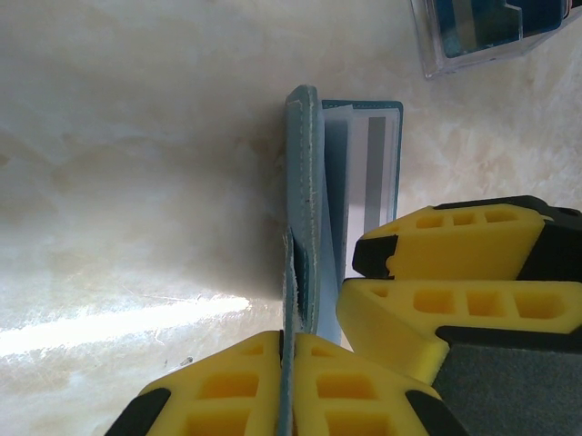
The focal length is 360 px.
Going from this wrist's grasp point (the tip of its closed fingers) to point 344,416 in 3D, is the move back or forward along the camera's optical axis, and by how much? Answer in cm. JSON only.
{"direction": "back", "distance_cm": 3.7}

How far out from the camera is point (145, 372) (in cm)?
15.0

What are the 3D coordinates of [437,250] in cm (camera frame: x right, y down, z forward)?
(5.6, 1.1, 13.0)

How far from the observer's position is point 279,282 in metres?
0.183

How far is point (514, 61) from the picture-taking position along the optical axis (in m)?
0.273

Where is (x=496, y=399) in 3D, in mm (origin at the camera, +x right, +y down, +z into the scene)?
(48, 40, 80)

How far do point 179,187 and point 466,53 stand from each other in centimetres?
17.5

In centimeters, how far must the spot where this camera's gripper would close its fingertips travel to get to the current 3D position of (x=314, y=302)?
1.9

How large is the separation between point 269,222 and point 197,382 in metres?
0.110

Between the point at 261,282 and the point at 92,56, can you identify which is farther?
the point at 261,282

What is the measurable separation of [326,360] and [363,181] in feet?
0.444

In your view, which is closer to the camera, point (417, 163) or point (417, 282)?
point (417, 282)

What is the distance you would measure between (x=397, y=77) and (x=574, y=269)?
131 millimetres

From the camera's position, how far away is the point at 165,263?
145 mm

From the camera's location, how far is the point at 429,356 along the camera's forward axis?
0.269 ft

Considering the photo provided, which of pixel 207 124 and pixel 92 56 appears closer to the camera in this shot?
pixel 92 56

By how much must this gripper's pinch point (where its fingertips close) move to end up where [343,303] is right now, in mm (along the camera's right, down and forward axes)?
(18, -8, 19)

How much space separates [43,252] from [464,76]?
0.258 metres

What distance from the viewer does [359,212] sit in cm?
20.0

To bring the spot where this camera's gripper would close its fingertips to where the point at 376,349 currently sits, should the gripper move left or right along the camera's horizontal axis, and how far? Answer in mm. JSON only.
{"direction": "right", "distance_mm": 25}

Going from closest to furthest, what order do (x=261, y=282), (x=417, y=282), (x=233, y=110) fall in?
(x=417, y=282), (x=233, y=110), (x=261, y=282)

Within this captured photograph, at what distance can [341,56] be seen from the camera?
17.3 centimetres

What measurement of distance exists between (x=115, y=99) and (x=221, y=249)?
0.237ft

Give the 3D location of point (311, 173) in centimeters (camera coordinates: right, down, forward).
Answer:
(0.7, -1.3, 10.1)

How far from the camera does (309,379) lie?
0.219 ft

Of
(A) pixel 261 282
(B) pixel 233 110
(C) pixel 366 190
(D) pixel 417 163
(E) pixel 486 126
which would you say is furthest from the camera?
(E) pixel 486 126

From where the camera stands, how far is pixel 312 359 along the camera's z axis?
7.5cm
